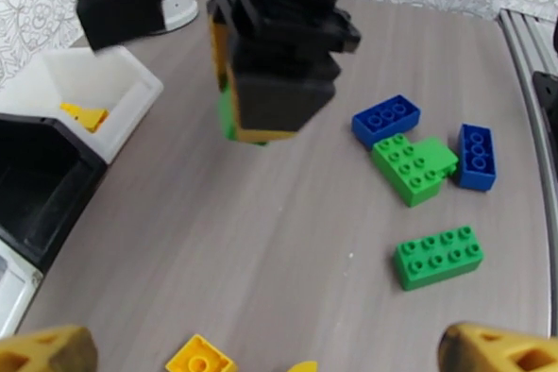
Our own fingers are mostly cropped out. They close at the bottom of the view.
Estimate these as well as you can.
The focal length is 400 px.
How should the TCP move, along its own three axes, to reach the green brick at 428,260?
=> The hand-frame displacement from the fingertips to the green brick at 428,260 is 11.8 cm to the right, 9.4 cm down and 13.6 cm forward.
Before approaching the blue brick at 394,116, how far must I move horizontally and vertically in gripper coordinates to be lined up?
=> The alignment correction needed for the blue brick at 394,116 in the end effector's frame is 12.7 cm to the right and 4.2 cm down.
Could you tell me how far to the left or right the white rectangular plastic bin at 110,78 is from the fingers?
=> Approximately 17.4 cm to the left.
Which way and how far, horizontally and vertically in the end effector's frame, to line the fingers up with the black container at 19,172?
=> The gripper should go 28.3 cm to the left and 10.8 cm down.
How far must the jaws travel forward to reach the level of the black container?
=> Approximately 29.0 cm.
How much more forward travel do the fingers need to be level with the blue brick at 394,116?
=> Looks like 28.1 cm.
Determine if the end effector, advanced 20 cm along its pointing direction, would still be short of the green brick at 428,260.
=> no
